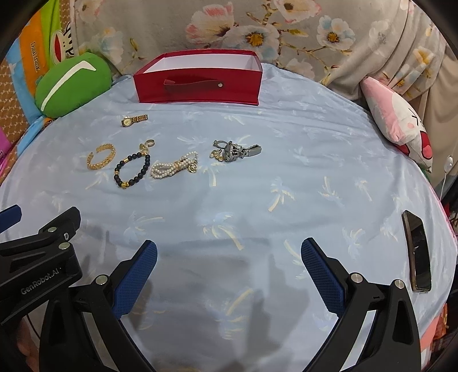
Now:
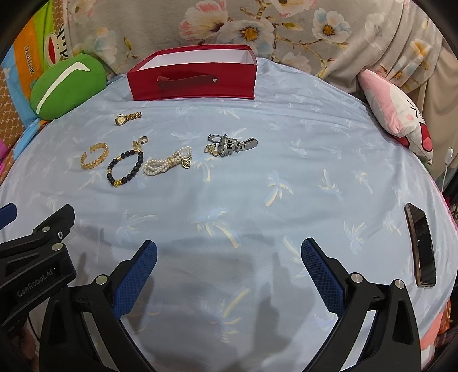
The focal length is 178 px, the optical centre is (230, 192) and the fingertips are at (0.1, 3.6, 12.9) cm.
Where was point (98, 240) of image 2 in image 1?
[104, 241]
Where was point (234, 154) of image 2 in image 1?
[239, 160]
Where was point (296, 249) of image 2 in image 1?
[296, 252]
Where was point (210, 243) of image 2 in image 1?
[215, 244]
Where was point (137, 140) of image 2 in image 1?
[144, 143]
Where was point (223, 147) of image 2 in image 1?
[228, 153]
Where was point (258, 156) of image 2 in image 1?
[261, 163]
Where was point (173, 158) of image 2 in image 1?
[180, 163]
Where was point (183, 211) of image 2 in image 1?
[189, 214]
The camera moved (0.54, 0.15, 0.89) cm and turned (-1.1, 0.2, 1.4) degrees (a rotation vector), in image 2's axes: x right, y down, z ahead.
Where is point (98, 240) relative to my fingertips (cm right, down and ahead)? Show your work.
Same point in image 1: (104, 241)
Lens distortion: too large to triangulate
Depth by eye ≈ 15.3 cm
Right of the camera ≈ -14.6 cm
Down from the camera ≈ 5.3 cm
Offset = (right, down, depth) - fingertips = (-14.6, 5.3, 15.3) - (0.1, 3.6, 12.9) = (-14.7, 1.7, 2.4) cm
Between the fingers? no
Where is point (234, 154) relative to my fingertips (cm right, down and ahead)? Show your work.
Same point in image 1: (239, 160)
Lens distortion: small
With the camera's turn undone = (239, 160) rotated by (1.1, -0.2, -1.4) degrees = (238, 156)
Shift in x = 238 - 234 = 4 px, too small to triangulate
Depth by eye ≈ 25.4 cm
Right of the camera ≈ 0.7 cm
Down from the camera ≈ -5.5 cm
Offset = (right, down, depth) - fingertips = (0.7, -5.5, 25.4) - (0.1, 3.6, 12.9) = (0.6, -9.1, 12.5) cm
Between the fingers? no
